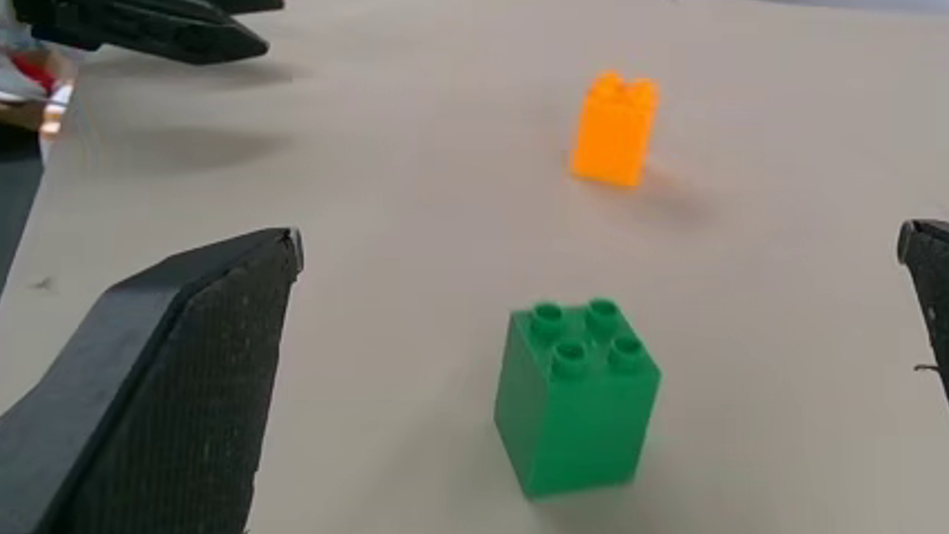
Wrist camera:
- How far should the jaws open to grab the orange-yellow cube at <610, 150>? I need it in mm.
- 31 millimetres
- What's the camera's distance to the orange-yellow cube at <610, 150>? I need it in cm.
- 40.2 centimetres
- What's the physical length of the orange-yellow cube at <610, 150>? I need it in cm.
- 4.7 centimetres
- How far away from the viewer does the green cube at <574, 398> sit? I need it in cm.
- 22.3 centimetres
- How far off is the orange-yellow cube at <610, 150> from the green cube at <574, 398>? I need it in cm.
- 19.2 centimetres
